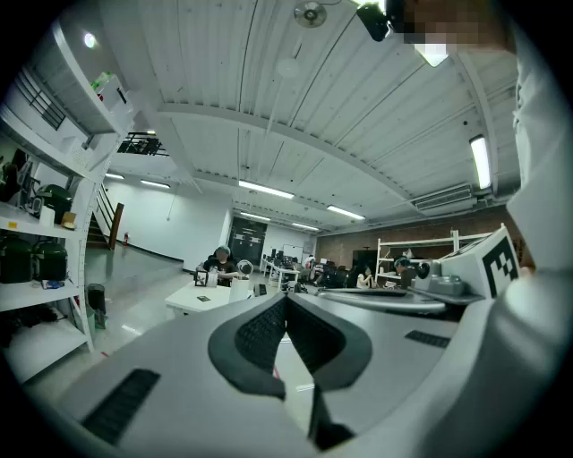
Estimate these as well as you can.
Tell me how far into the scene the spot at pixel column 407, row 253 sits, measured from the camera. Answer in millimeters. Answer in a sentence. In camera coordinates, the spot at pixel column 407, row 253 has a depth of 2828 mm.
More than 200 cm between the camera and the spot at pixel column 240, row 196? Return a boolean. true
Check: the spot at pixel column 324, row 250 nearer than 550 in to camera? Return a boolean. true
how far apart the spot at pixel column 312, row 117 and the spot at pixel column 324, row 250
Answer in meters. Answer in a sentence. Taking depth into account, the spot at pixel column 312, row 117 and the spot at pixel column 324, row 250 are 5.397 m apart.
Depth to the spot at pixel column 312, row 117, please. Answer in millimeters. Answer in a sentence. The z-distance from the camera to the spot at pixel column 312, row 117 is 1438 mm.
